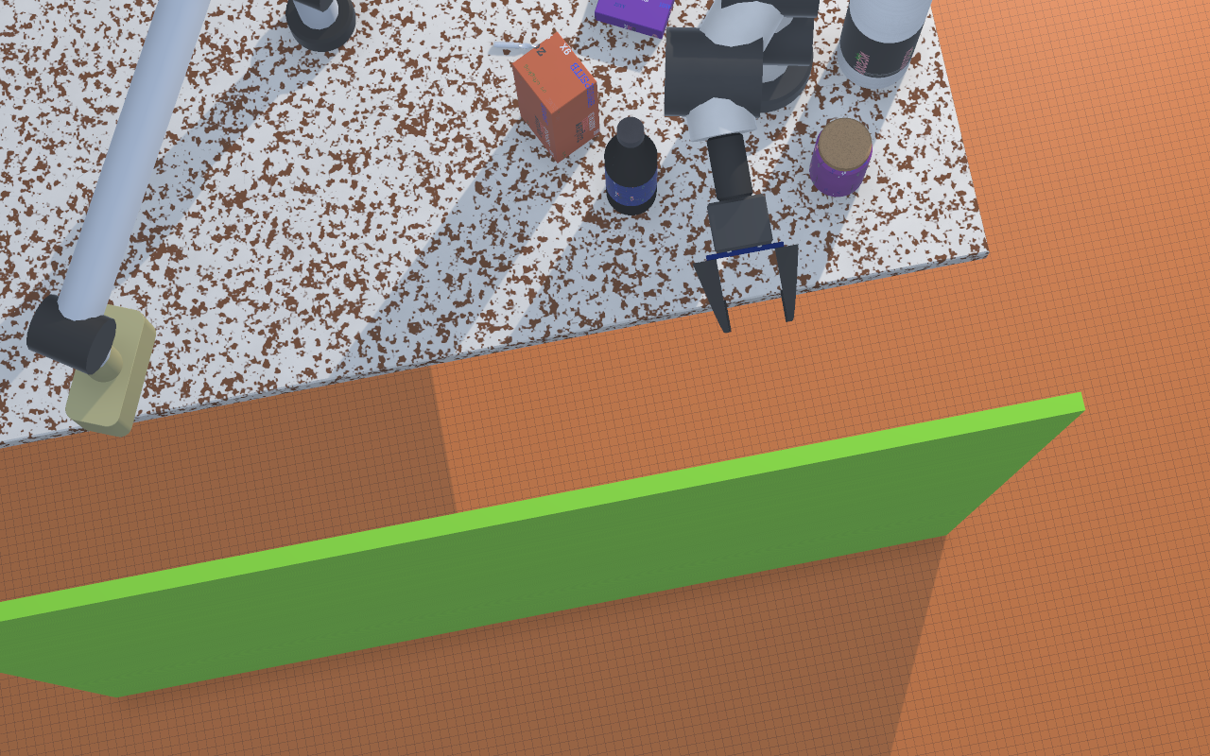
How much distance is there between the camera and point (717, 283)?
2348 millimetres

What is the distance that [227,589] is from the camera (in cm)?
229.1

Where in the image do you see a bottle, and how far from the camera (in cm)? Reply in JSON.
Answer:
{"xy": [630, 168], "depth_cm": 235.5}

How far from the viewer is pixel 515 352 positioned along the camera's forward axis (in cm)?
330.2

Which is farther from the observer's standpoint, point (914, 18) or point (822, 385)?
point (822, 385)

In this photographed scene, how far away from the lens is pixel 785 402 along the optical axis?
3279 millimetres

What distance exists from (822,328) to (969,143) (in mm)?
382

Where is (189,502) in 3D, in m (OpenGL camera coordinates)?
(-0.638, -0.191, -3.263)

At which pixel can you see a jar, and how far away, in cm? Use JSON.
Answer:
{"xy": [840, 157], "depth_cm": 240.3}

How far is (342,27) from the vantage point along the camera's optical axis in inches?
99.45

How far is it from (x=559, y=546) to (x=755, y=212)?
461mm

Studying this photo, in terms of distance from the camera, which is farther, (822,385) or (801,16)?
(822,385)

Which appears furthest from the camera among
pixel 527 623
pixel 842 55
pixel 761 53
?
pixel 527 623

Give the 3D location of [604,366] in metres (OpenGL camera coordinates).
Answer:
(-0.001, 0.018, -3.295)

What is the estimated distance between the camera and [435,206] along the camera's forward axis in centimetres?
251.7

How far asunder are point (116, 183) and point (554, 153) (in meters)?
0.587

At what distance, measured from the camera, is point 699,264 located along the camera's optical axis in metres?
2.346

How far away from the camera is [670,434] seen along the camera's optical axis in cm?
327.2

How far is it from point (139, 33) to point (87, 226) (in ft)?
1.742
